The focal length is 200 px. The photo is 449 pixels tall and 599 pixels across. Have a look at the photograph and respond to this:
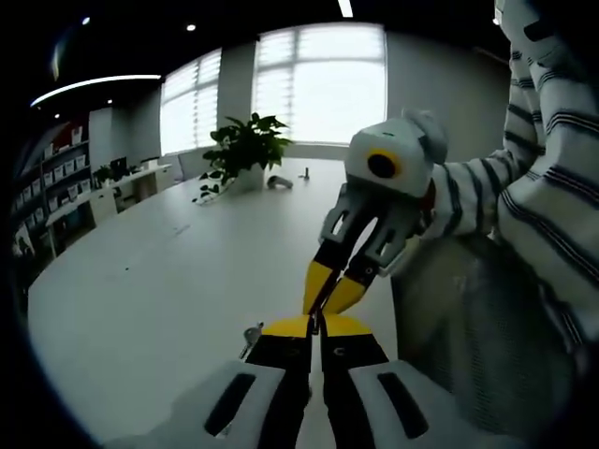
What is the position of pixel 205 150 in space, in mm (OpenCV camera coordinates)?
(-967, -710, 1494)

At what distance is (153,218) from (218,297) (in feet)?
1.822

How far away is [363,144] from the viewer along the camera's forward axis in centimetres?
13.8

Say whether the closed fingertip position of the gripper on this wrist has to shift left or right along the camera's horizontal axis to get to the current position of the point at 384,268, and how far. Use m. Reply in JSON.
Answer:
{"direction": "right", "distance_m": 0.054}

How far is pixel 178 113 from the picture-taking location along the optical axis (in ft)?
8.417

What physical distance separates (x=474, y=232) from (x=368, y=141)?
0.216 metres

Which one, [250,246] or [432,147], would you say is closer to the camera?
[432,147]

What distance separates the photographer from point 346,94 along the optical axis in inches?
78.47

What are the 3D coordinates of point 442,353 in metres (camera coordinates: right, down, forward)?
(0.170, 0.163, 0.181)

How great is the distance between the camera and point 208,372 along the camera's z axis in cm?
17.5

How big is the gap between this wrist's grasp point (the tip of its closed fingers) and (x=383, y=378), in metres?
0.069

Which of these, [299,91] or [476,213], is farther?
[299,91]

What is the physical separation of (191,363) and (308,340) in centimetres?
22.2

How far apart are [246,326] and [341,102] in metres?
2.505

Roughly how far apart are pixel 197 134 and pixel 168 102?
1256 mm

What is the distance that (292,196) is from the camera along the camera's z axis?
786mm

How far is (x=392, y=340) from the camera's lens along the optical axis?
0.232 metres

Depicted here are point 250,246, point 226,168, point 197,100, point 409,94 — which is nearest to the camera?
point 250,246

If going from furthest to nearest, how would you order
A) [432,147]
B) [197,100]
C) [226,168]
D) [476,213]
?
[197,100]
[226,168]
[476,213]
[432,147]

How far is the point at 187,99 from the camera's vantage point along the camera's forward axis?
95.34 inches

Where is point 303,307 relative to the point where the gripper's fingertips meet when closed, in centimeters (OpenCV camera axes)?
(-1.1, 0.5, 3.6)

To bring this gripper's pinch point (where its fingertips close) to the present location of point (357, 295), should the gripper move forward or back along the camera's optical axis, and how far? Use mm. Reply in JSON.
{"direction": "forward", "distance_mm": 28}

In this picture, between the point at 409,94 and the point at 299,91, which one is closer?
the point at 409,94

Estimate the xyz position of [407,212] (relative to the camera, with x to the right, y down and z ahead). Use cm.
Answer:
(8.4, -1.4, 16.2)

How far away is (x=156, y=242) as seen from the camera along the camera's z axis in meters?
0.437

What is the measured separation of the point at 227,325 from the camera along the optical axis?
0.248 metres

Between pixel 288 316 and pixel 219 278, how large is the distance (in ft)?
0.529
